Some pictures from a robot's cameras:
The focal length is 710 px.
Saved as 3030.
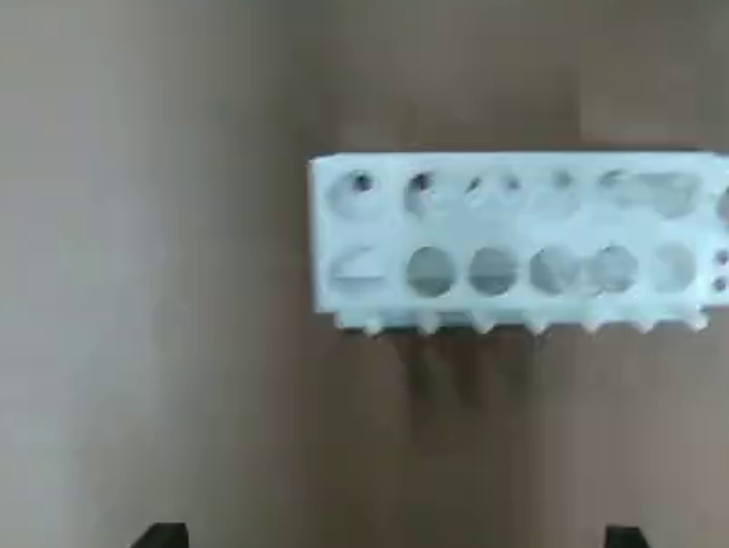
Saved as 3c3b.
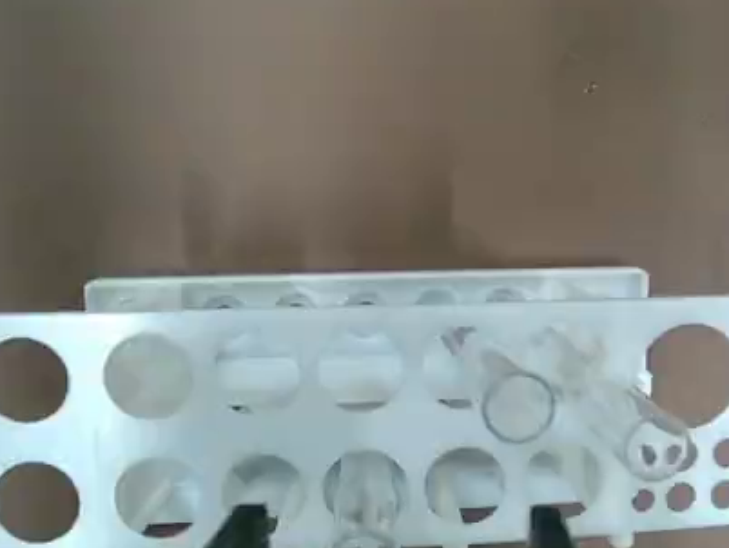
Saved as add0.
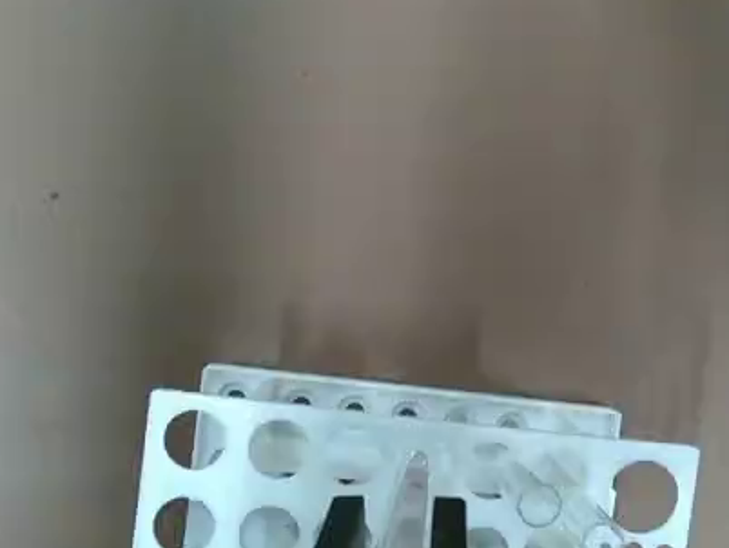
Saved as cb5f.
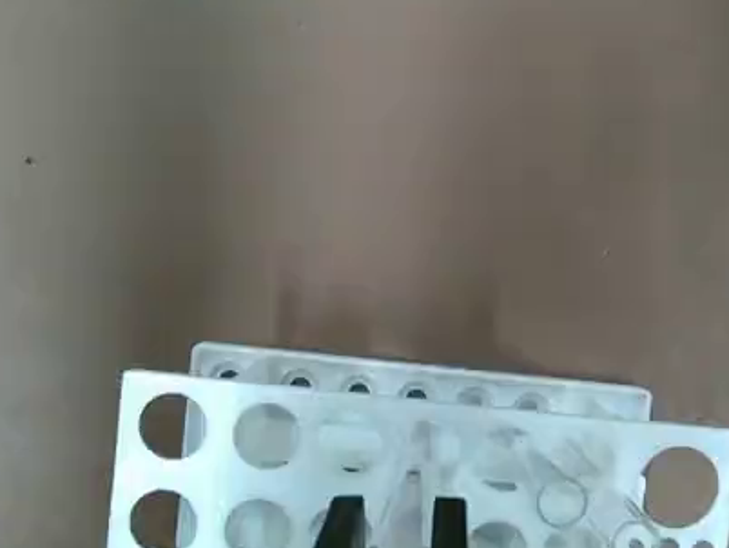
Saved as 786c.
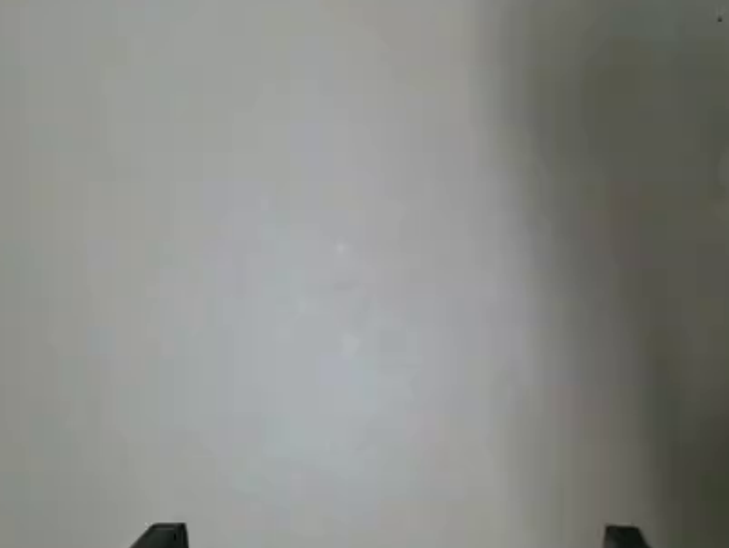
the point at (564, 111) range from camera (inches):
21.5
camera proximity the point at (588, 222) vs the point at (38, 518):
point at (588, 222)
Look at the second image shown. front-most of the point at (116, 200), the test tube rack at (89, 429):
test tube rack at (89, 429)
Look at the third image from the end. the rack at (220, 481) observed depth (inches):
10.6
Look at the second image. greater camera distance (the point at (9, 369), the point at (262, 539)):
point at (9, 369)
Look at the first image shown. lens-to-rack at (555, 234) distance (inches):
12.0
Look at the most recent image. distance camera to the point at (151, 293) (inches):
24.0
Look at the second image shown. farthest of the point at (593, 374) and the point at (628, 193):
point at (628, 193)
